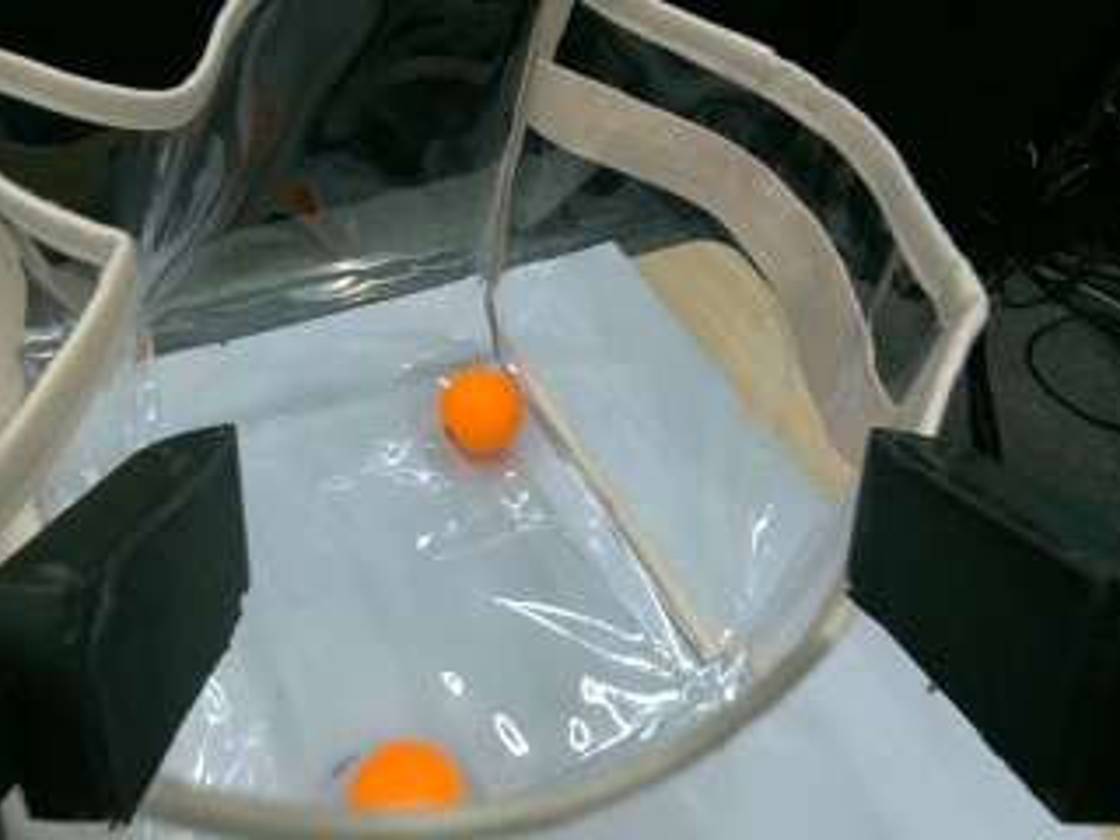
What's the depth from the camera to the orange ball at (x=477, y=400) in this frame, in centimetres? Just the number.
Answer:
36.4
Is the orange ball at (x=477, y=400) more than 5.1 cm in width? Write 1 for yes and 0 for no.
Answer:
0
